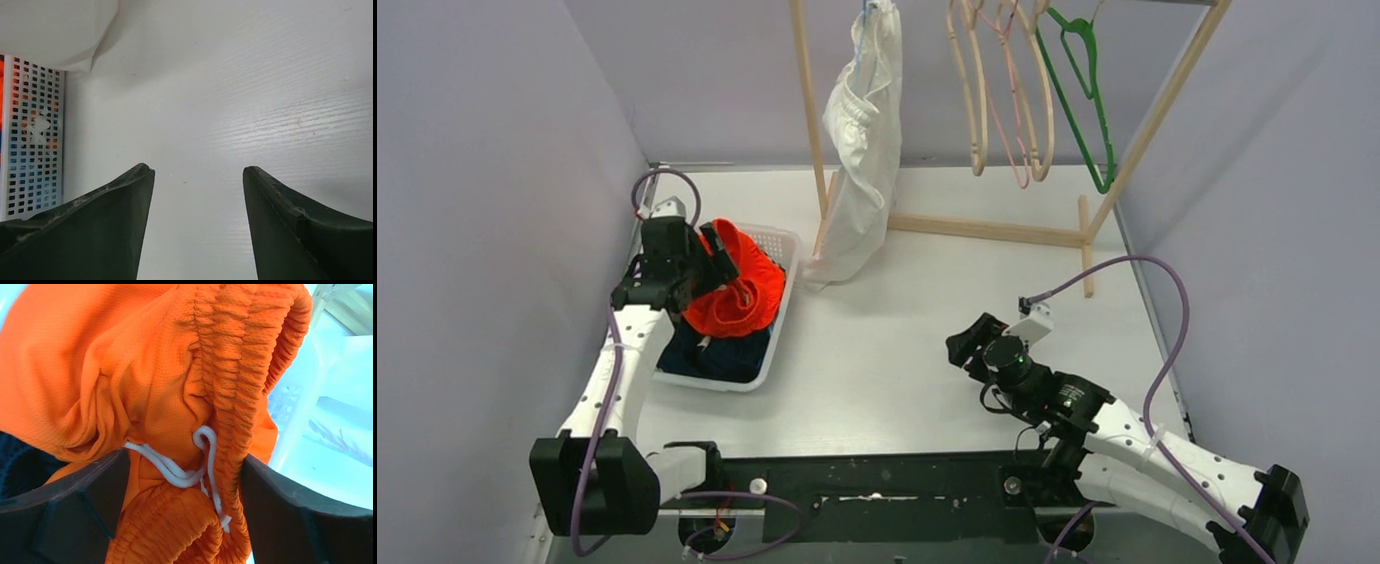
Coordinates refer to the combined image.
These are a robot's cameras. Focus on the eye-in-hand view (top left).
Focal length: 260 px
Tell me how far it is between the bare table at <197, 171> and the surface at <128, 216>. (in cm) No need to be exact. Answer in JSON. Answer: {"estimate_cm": 19}
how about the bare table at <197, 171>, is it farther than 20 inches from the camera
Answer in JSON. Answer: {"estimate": false}
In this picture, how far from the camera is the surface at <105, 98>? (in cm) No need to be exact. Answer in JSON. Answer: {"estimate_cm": 40}
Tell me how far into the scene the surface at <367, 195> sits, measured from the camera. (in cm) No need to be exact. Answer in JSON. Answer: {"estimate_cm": 19}
